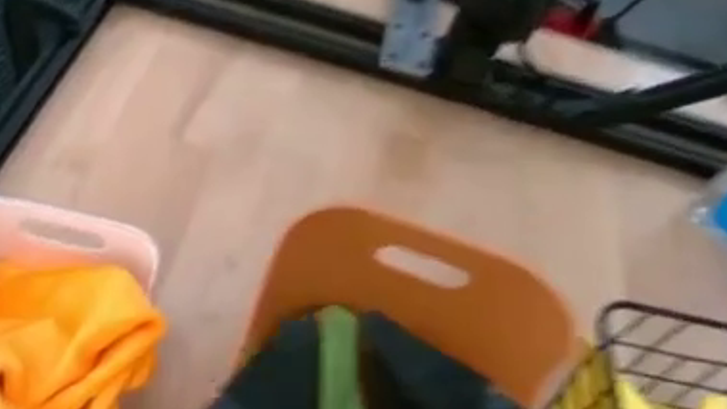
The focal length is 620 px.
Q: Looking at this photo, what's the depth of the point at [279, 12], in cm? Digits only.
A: 67.2
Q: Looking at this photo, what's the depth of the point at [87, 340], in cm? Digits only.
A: 31.4
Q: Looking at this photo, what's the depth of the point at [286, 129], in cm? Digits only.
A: 58.2
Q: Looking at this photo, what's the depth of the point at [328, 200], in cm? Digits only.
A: 54.3
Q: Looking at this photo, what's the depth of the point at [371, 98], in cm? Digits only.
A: 64.1
